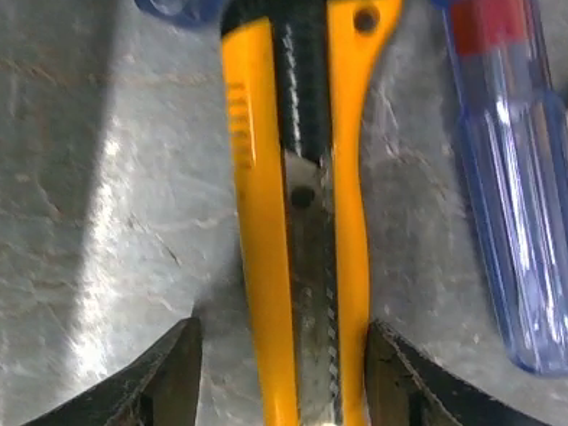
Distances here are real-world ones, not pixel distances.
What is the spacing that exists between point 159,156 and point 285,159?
3.6cm

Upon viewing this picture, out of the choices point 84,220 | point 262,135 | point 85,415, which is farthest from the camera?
point 84,220

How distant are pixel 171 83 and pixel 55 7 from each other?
0.032 metres

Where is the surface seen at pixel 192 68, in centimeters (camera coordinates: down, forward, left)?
(-3.5, 14.1, 2.2)

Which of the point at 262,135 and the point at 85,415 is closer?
the point at 85,415

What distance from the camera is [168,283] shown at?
0.491 ft

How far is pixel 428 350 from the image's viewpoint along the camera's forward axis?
15.2cm

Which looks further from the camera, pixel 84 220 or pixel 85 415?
pixel 84 220

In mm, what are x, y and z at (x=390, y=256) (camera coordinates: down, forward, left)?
(11, 147, -28)

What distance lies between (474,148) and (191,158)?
2.68 inches

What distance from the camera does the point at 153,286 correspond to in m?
0.150

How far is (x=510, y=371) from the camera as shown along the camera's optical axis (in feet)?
0.500

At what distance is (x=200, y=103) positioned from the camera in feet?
0.466

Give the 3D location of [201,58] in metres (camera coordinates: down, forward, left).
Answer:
(-0.037, 0.140, 0.020)

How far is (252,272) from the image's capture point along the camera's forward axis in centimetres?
13.4

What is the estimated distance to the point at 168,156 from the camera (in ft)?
0.473

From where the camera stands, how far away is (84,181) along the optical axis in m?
0.145

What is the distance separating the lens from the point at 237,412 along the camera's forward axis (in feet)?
0.510

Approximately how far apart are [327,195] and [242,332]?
1.90 inches

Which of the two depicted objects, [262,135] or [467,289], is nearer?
[262,135]

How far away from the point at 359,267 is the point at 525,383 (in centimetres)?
6.4

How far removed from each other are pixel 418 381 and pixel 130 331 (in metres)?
0.086

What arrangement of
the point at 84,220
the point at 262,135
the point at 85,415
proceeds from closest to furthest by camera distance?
1. the point at 85,415
2. the point at 262,135
3. the point at 84,220
